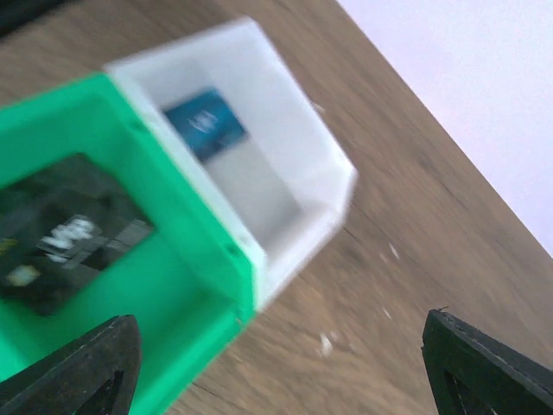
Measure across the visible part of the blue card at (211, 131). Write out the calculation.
True size: about 5.2 cm
Edge pixels: (189, 98), (224, 150)
Size in the image = sqrt((224 - 189)^2 + (150 - 98)^2) = 63 px
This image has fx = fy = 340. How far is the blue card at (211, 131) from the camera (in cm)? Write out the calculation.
Depth = focal length * true size / size in the image = 340 * 5.2 / 63 = 28.1 cm
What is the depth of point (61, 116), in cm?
17.8
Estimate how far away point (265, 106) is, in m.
0.285
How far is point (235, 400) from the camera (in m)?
0.260
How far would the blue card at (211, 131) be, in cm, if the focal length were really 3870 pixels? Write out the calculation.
Depth = focal length * true size / size in the image = 3870 * 5.2 / 63 = 319.4 cm
